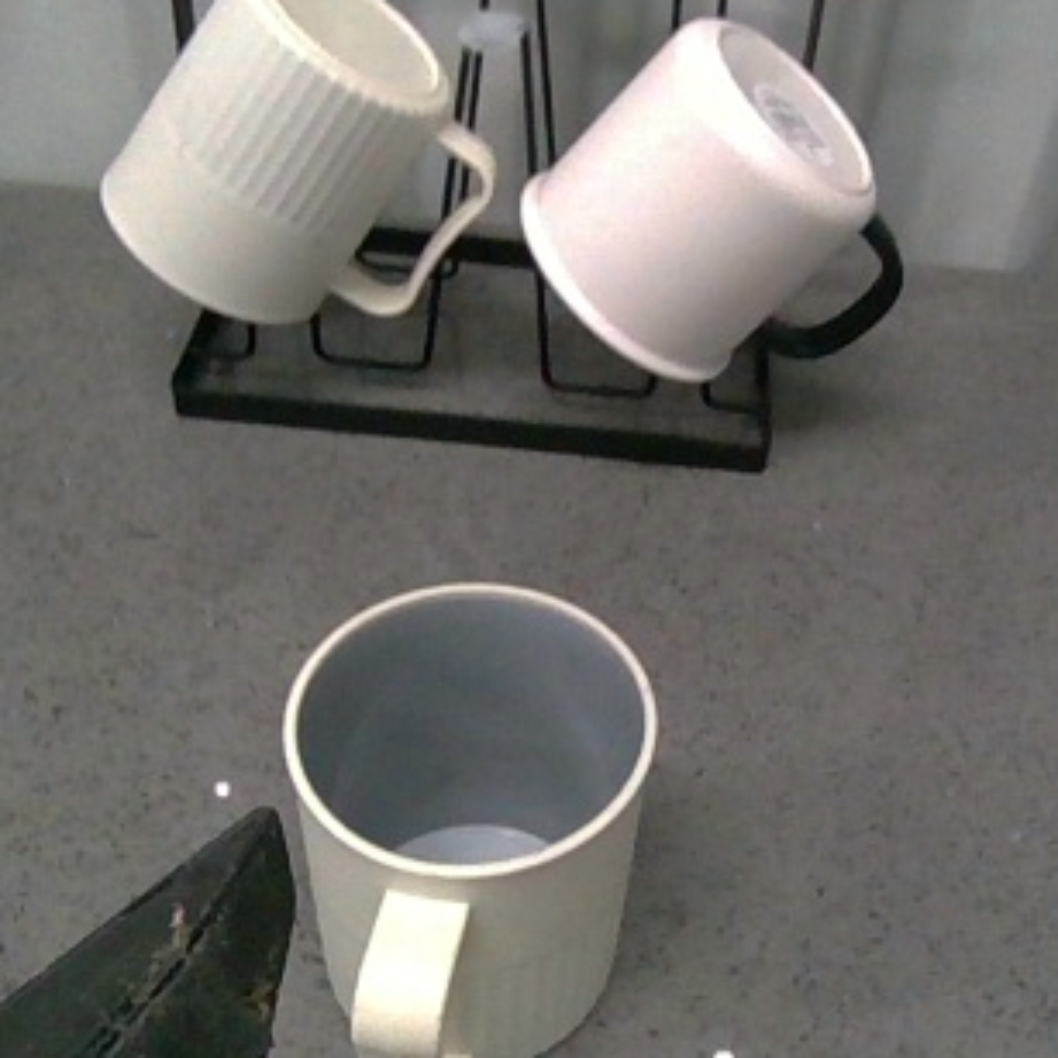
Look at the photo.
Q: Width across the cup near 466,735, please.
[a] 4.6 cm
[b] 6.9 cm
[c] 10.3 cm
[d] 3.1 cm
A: [b] 6.9 cm
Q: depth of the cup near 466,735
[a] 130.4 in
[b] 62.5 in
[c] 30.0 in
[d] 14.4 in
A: [d] 14.4 in
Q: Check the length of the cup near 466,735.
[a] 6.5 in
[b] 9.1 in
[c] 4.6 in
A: [c] 4.6 in
